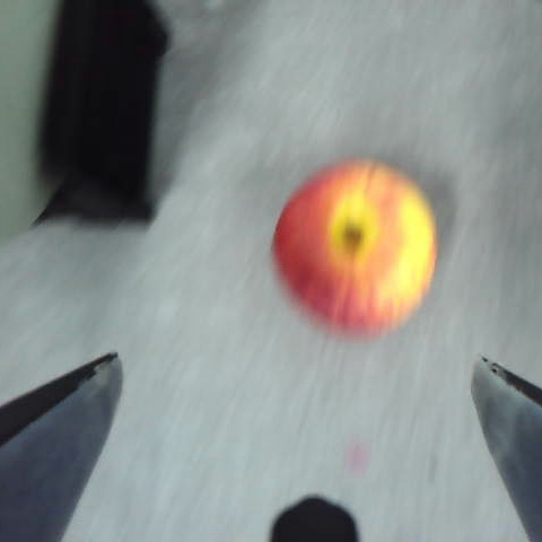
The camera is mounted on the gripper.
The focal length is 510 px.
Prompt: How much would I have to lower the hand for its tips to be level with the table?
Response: 131mm

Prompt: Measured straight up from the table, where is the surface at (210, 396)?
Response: 0mm

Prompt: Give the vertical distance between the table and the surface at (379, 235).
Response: 62mm

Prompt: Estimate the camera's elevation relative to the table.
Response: 266mm

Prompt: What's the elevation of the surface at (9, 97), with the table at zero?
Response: 114mm

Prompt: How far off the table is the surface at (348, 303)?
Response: 59mm

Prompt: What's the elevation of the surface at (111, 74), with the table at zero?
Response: 50mm

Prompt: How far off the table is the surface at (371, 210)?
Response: 62mm

